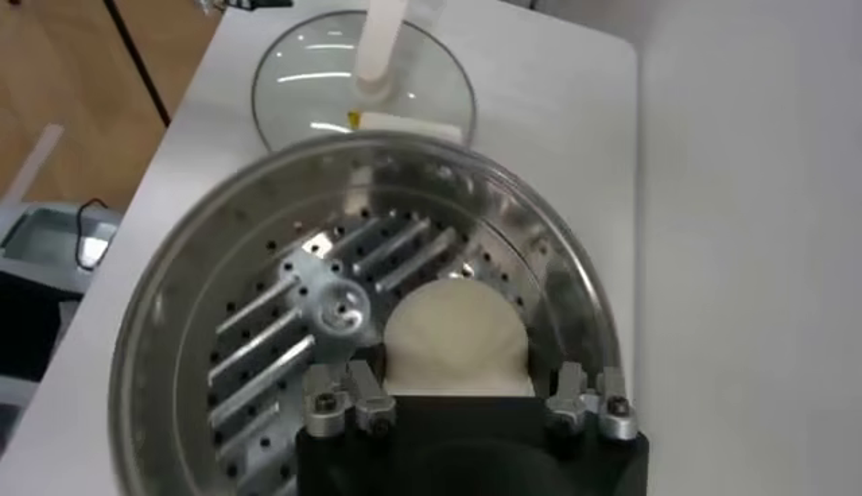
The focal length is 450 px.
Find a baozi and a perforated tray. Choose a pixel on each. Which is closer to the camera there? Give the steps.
Baozi: at (451, 337), depth ≈ 22.7 cm
Perforated tray: at (257, 356), depth ≈ 31.3 cm
Depths: 22.7 < 31.3
Closer: baozi
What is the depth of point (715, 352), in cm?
40.9
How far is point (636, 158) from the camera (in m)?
0.631
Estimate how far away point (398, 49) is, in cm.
61.8
